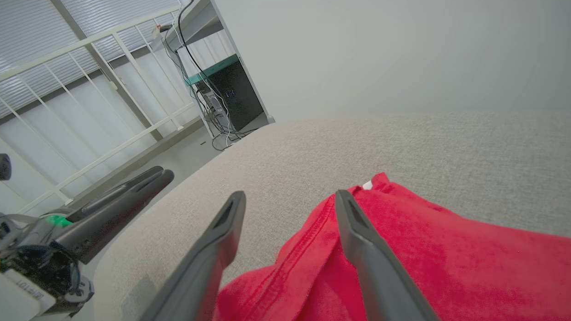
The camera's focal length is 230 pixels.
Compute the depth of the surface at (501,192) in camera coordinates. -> 16.3cm from the camera.
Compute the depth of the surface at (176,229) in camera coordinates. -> 31.5cm from the camera.
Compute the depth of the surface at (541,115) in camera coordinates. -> 22.8cm from the camera.
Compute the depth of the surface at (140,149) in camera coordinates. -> 205.2cm from the camera.
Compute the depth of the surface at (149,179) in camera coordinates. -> 17.4cm from the camera.
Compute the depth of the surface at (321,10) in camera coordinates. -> 65.2cm from the camera.
